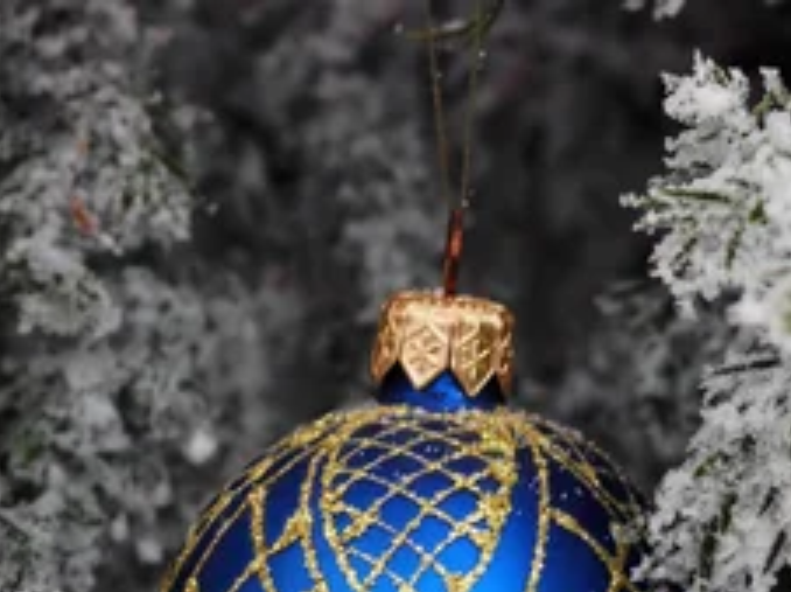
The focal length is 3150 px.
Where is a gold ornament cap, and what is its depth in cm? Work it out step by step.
Pixel: (446, 341)
Edges: (379, 334), (516, 348)
Apparent span = sqrt((516 - 379)^2 + (348 - 334)^2) = 138 px
Real span ≈ 1.4 cm
Depth = focal length * real span / apparent span = 3150 * 1.4 / 138 = 32.0 cm
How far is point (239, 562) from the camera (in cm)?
31.7
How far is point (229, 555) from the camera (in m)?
0.319
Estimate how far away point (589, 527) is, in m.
0.315
